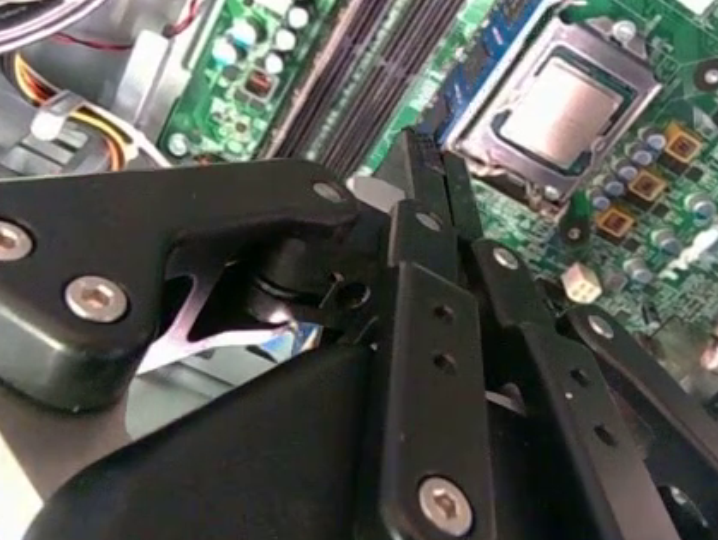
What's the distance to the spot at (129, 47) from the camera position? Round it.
0.24 metres

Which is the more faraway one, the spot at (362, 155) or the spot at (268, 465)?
the spot at (362, 155)

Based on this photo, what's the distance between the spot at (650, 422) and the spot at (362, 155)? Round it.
0.16 metres

